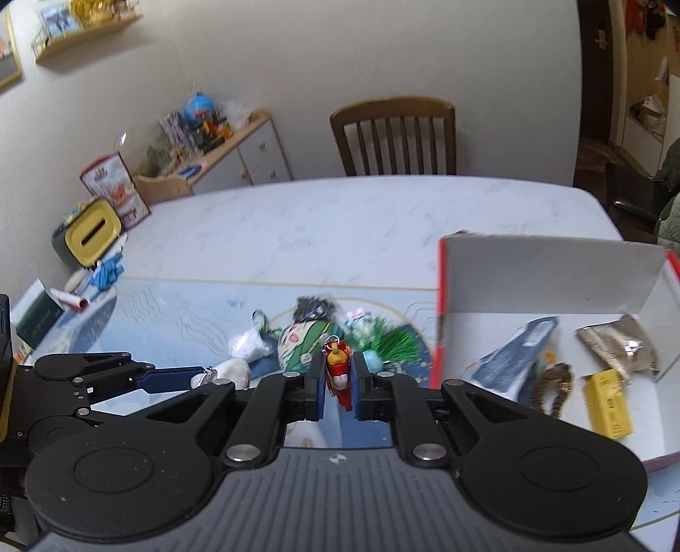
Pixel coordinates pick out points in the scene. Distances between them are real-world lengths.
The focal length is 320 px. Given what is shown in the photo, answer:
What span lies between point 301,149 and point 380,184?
0.848 meters

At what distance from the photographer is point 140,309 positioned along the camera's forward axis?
50.6 centimetres

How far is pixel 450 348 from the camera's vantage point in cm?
32.1

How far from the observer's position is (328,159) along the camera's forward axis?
1.314 m

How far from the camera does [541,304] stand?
0.307 metres

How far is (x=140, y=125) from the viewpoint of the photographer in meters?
0.882

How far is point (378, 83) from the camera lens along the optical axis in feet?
3.326

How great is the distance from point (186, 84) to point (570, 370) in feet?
5.183

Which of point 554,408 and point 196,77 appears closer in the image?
point 554,408

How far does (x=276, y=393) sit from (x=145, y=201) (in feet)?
3.352

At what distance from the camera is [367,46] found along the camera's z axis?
913 millimetres

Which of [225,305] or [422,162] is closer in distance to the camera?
[225,305]

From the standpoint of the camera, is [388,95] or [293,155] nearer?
[388,95]

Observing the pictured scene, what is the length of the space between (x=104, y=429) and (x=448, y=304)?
0.342 meters

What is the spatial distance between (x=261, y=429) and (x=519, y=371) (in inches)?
9.12

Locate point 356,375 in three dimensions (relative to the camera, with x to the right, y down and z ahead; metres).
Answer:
(0.007, 0.032, 0.107)

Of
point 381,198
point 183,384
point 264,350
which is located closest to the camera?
point 183,384

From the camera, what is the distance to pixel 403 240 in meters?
0.465

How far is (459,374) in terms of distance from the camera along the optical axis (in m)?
0.299

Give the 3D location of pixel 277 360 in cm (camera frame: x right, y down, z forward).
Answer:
(-7.0, 9.1, 36.5)

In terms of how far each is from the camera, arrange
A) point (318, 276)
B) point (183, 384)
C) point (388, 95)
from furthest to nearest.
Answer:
point (388, 95) > point (318, 276) > point (183, 384)

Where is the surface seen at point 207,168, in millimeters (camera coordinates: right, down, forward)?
(-398, -355, 881)

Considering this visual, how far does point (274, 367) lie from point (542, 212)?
472mm
